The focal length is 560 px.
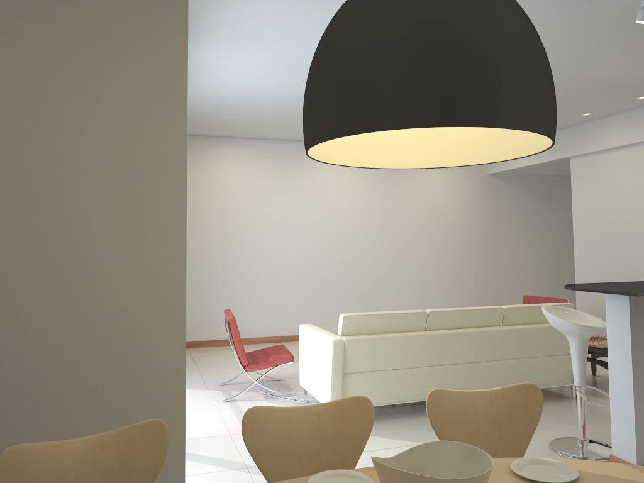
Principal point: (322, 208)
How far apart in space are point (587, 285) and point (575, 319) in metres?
0.72

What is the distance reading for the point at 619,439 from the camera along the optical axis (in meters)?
3.60

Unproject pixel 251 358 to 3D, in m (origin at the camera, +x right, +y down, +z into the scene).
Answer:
(-0.73, 1.55, 5.76)

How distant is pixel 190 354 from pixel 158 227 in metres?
5.60

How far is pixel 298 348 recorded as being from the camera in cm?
816

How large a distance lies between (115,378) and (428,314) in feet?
9.64

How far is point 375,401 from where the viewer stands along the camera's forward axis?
4.65 meters

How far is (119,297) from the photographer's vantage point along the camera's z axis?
2.55m

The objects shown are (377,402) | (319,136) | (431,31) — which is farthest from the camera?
(377,402)

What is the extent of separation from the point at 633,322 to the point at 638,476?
78.2 inches

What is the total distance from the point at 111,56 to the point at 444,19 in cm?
198

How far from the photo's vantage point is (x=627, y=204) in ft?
24.0

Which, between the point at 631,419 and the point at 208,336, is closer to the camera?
the point at 631,419

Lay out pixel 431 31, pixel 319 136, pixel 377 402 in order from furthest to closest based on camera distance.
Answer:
pixel 377 402 > pixel 319 136 > pixel 431 31

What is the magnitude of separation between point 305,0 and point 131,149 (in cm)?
190

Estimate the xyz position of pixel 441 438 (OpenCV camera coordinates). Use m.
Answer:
(0.48, 0.91, 2.21)

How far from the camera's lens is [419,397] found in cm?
478

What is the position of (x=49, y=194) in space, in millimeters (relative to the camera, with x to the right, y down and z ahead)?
(-1218, -62, 2488)

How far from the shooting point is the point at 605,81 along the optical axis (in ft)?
19.3

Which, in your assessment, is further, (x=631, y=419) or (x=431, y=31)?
(x=631, y=419)

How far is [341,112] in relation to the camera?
1147mm

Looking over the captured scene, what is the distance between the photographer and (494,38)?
3.59 ft

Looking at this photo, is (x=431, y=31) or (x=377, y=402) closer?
(x=431, y=31)
